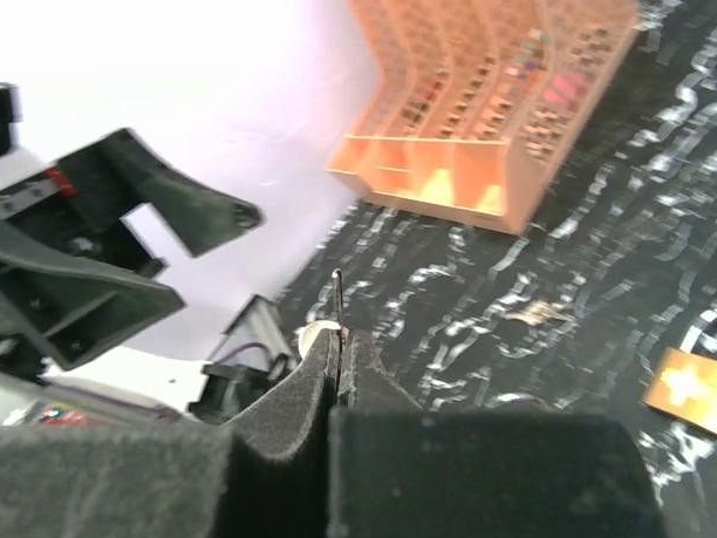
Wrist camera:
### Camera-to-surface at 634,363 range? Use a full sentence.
Measured from the camera, the surface at 634,363 is 42.3 cm away.

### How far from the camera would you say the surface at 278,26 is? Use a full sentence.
The surface at 278,26 appears at a camera distance of 74.5 cm.

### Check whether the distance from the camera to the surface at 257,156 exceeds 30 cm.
Yes

